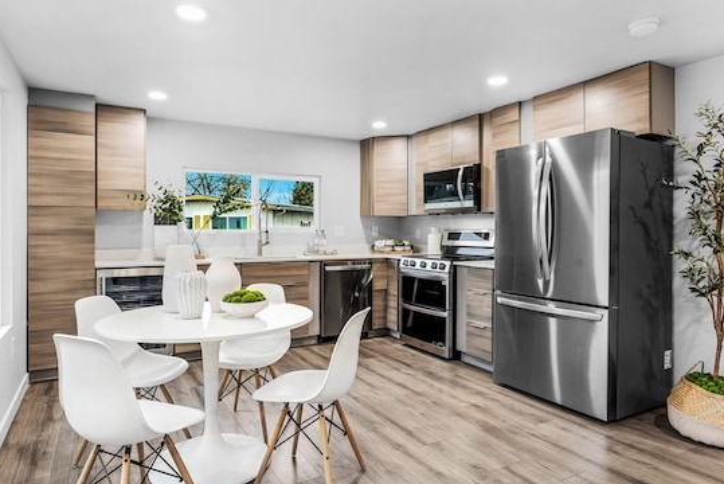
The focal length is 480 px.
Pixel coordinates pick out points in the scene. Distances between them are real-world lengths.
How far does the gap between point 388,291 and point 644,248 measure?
9.20ft

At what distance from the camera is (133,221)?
465 cm

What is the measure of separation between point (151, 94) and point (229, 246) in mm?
1819

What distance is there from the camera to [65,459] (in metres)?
2.52

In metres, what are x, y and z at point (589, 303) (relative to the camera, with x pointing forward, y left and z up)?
(3.16, -1.47, -0.40)

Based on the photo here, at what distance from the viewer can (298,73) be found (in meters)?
3.51

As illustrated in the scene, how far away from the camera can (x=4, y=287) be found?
10.5 feet

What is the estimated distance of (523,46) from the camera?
3.05m

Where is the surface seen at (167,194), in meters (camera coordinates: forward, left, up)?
(4.62, 1.89, 0.46)

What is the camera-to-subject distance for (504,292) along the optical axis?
3766 mm

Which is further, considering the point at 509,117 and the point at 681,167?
the point at 509,117

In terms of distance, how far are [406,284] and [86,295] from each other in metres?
3.00

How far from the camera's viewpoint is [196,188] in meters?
5.10

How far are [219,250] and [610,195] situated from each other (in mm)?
3787

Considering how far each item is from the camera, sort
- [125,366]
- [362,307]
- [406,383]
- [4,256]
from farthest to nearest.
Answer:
[362,307] > [406,383] > [4,256] > [125,366]

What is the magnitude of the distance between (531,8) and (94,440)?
2810mm

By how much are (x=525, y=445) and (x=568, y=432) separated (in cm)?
39

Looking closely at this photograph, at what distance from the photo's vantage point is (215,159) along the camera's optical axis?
5158mm

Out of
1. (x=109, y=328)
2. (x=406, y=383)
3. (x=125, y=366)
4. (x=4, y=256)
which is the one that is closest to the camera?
(x=109, y=328)

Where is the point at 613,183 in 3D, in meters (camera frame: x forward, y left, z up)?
(3.07, -1.58, 0.37)

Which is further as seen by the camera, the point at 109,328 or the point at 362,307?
the point at 362,307

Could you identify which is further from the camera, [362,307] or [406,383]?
[362,307]

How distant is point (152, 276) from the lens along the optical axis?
4246 mm
